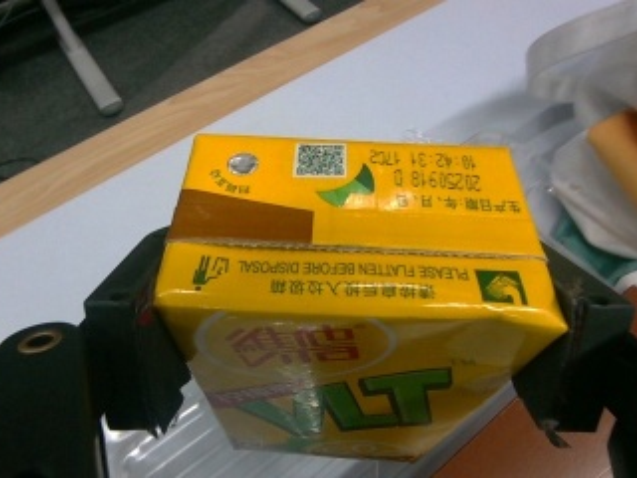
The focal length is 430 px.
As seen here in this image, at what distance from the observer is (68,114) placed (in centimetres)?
130.0

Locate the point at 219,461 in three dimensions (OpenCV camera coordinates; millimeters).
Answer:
(-51, 114, 218)

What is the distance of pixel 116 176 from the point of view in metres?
0.326

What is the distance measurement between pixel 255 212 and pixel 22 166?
140.6 centimetres

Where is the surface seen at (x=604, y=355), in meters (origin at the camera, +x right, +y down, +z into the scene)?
(0.047, 0.019, 0.073)

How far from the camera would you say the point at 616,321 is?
0.071m

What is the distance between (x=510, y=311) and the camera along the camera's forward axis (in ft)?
0.235

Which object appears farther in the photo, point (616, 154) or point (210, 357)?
point (616, 154)

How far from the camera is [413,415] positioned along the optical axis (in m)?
0.111

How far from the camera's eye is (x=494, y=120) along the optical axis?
0.346 m

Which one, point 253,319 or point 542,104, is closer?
point 253,319

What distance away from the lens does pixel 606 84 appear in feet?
0.874

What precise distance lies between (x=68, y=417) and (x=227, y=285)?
2.9cm

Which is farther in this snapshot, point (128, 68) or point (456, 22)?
point (128, 68)

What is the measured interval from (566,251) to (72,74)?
1602mm

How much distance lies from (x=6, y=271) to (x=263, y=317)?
29.4cm

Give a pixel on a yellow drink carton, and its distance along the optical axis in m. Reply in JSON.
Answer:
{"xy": [353, 299], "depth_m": 0.072}

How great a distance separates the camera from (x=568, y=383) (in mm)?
75
